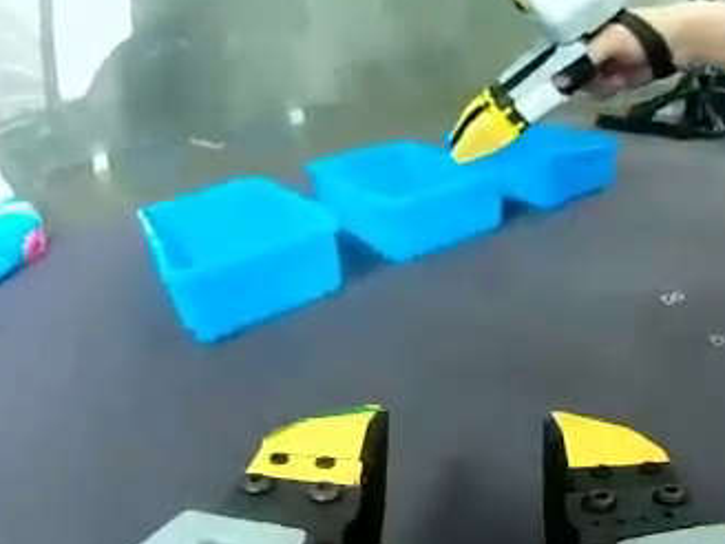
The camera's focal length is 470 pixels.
Q: What's the distance to the dark table at x=635, y=370 from the camera position?
A: 20.1 centimeters
Q: For point x=578, y=388 and point x=211, y=270, whose distance to the camera is larger?
A: point x=211, y=270
Q: point x=297, y=419 further than 30 centimeters from cam
A: no
Q: between point x=474, y=253 and point x=571, y=67 which is further from camera
A: point x=474, y=253
Q: What's the camera depth reading for point x=465, y=359?
A: 23.7 centimeters
Q: I'd like the distance from the camera to point x=180, y=91.
A: 52.3 centimeters
Q: How far does point x=211, y=270 sit from point x=465, y=359?
A: 14.8 centimeters
